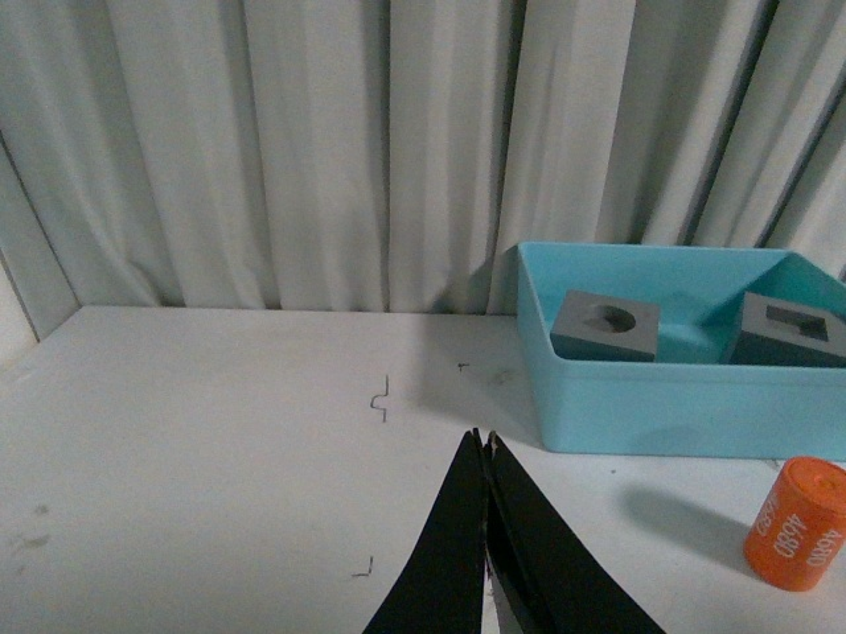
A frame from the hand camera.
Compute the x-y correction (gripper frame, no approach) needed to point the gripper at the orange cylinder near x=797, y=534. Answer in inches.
8.9 right / 8.2 down
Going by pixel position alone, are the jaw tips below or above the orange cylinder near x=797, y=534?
above
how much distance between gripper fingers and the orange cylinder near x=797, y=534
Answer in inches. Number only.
13.4
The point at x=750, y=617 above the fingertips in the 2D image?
no
